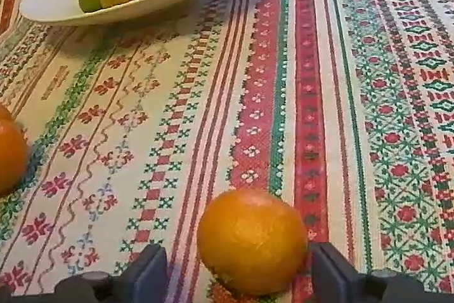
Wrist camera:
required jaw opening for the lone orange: 0.034 metres
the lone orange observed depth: 0.133 metres
